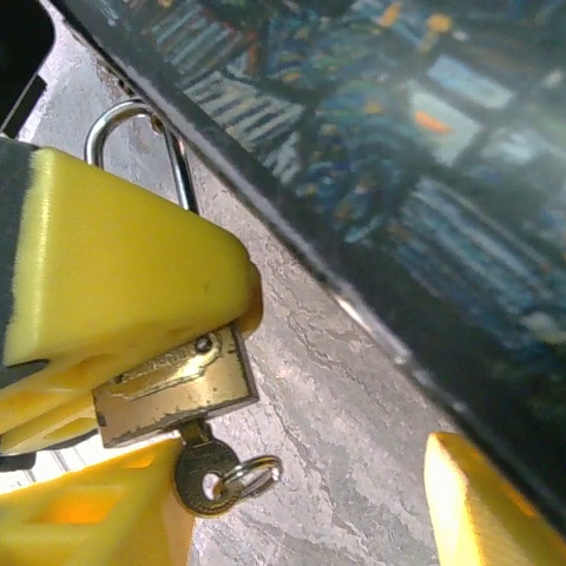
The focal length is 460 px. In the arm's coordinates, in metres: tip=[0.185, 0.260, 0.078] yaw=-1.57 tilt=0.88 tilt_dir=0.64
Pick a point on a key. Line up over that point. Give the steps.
Key: pixel (204, 479)
Where the gripper would land: (314, 457)
Offset right in the image ≈ -0.014 m
Offset up in the image ≈ -0.002 m
Image right, in the arm's axes = (cos(yaw), sin(yaw)) = (cos(-1.57), sin(-1.57)) = (0.001, -1.000)
Image up, in the arm's axes = (-sin(yaw), cos(yaw)) = (1.000, 0.001)
Move = offset right × image right + offset up × image up = -0.014 × (0.001, -1.000) + (-0.002) × (1.000, 0.001) = (-0.002, 0.014) m
Goal = tip + move = (0.185, 0.260) + (-0.002, 0.014) = (0.183, 0.274) m
Length of the move = √((-0.002)² + 0.014²) = 0.014 m
Lined up before the move (within 0.02 m)? 0.014 < 0.02, so yes
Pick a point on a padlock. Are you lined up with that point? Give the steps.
Padlock: pixel (177, 384)
Where the gripper would land: (314, 457)
Offset right in the image ≈ -0.013 m
Offset up in the image ≈ 0.015 m
Image right, in the arm's axes = (cos(yaw), sin(yaw)) = (cos(-1.57), sin(-1.57)) = (0.001, -1.000)
Image up, in the arm's axes = (-sin(yaw), cos(yaw)) = (1.000, 0.001)
Move = offset right × image right + offset up × image up = -0.013 × (0.001, -1.000) + 0.015 × (1.000, 0.001) = (0.015, 0.013) m
Goal = tip + move = (0.185, 0.260) + (0.015, 0.013) = (0.200, 0.273) m
Length of the move = √(0.015² + 0.013²) = 0.01985 m
Lined up (within 0.02 m)? 0.01985 < 0.02, so yes
